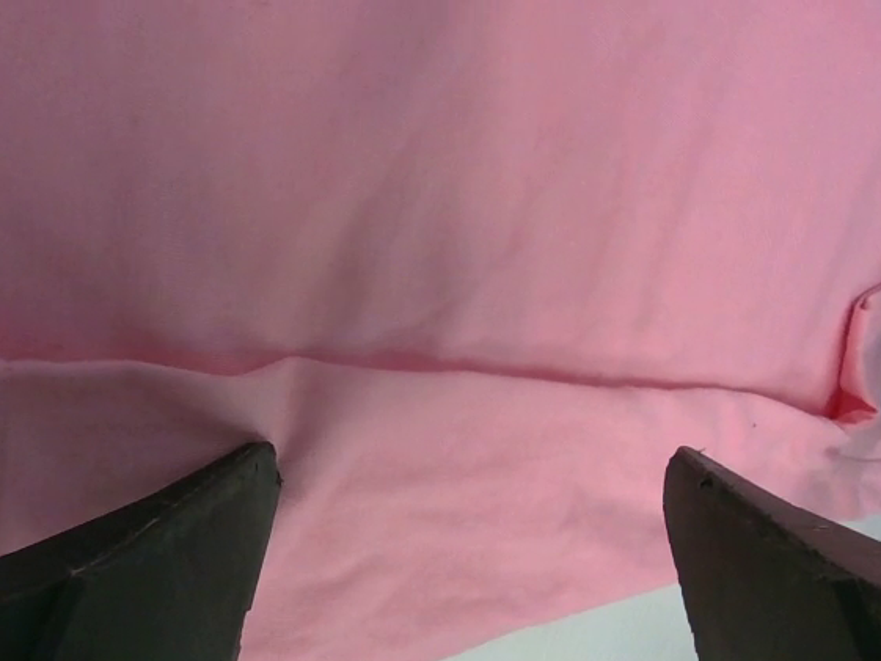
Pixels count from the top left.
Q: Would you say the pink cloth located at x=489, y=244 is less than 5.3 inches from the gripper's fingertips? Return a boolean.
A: true
